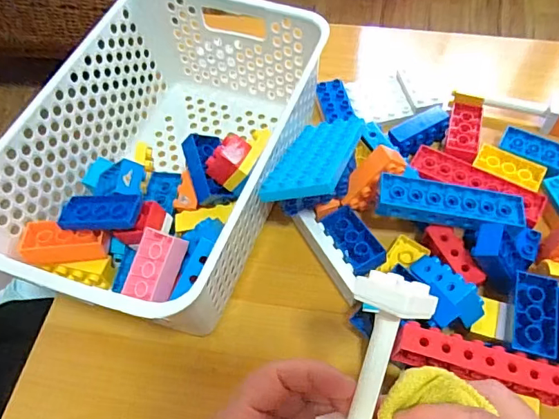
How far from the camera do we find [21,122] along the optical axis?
403 mm

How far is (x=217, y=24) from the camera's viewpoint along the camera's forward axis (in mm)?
499

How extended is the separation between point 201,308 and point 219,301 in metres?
0.03

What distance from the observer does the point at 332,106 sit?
51.1cm

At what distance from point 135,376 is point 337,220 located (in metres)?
0.22

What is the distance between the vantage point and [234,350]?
0.40 metres

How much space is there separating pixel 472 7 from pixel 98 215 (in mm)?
1409

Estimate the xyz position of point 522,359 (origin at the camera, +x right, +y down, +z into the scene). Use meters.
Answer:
(0.174, 0.108, 0.320)

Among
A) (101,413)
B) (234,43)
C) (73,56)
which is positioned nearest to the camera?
(101,413)

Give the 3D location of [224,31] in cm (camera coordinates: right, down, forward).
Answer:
(-5.5, -18.2, 50.1)

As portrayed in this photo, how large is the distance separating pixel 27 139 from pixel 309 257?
260 mm

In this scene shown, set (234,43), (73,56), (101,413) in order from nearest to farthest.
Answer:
1. (101,413)
2. (73,56)
3. (234,43)

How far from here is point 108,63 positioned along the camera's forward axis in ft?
1.57

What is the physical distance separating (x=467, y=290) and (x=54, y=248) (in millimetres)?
337

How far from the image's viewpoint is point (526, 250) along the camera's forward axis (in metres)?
0.40

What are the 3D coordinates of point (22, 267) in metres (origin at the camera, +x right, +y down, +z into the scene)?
(-0.173, 0.040, 0.330)

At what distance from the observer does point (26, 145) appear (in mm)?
410

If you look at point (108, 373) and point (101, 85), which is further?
point (101, 85)

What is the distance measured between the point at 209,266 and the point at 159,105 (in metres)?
0.30

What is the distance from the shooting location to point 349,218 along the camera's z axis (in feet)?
1.42

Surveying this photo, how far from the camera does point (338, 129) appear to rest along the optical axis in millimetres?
451

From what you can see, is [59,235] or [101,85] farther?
[101,85]

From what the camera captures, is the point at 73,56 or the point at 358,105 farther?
the point at 358,105
